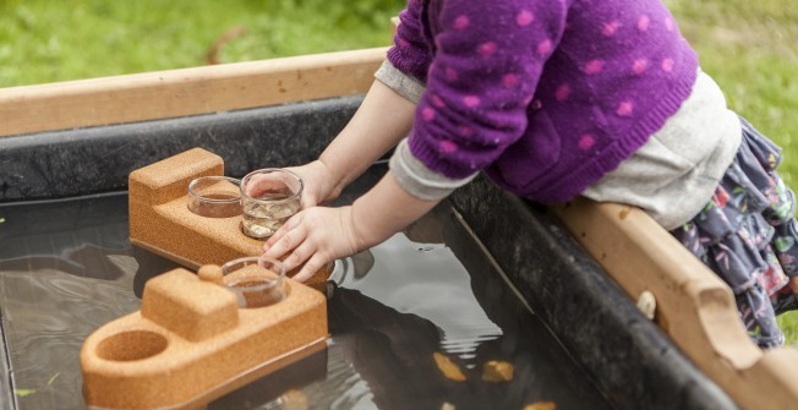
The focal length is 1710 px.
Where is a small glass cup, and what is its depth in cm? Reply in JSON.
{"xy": [269, 201], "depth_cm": 162.3}
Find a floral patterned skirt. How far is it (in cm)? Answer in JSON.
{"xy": [752, 236], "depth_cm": 159.3}
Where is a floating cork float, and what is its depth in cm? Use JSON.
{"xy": [192, 214], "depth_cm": 165.6}
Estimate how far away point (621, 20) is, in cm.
149.4
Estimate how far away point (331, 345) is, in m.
1.55
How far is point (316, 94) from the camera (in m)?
1.86
